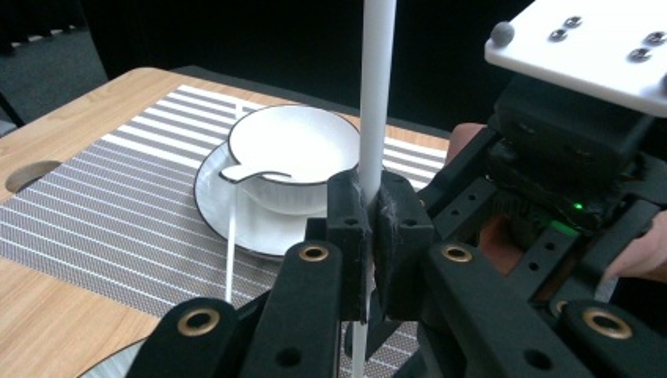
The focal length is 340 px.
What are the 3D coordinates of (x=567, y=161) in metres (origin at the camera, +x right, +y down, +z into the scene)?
(0.086, -0.010, 0.125)

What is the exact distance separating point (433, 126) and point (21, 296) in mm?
1392

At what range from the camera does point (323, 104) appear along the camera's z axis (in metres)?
1.466

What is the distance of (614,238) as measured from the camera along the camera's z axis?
11.8 centimetres

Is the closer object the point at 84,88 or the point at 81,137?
the point at 81,137

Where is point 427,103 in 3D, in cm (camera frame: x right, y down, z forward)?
(37.4, -34.7, 136.8)

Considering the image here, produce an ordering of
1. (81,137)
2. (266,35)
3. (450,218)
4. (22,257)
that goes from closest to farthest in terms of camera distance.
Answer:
(450,218), (22,257), (81,137), (266,35)

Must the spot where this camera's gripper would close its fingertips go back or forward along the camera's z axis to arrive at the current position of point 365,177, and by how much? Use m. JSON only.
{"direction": "back", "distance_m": 0.019}

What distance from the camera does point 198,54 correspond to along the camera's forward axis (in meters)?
1.522

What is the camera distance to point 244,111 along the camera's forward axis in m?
0.454

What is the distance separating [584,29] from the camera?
10.0cm

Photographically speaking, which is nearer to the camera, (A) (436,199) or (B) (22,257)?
(A) (436,199)

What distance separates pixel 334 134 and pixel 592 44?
239 mm

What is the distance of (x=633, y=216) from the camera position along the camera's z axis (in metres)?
0.121

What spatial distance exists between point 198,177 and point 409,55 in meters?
1.149

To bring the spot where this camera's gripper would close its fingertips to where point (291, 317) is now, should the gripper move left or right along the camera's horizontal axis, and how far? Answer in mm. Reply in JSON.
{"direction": "left", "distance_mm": 16}

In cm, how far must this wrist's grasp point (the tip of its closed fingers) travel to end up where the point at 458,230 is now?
5.5

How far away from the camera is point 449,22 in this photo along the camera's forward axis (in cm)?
115.5

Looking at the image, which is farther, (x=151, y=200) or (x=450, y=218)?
(x=151, y=200)

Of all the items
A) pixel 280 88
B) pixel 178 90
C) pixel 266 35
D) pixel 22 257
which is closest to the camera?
pixel 22 257

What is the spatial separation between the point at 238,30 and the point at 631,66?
5.047 ft

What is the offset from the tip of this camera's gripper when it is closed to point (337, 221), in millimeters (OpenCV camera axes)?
(-9, 0, -33)

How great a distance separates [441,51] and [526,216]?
1225 mm

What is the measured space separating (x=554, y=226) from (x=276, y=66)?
58.83 inches

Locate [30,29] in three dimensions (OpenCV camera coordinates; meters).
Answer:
(-1.622, -0.860, 1.821)

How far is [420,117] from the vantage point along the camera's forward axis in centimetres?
141.9

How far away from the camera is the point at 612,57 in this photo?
0.313ft
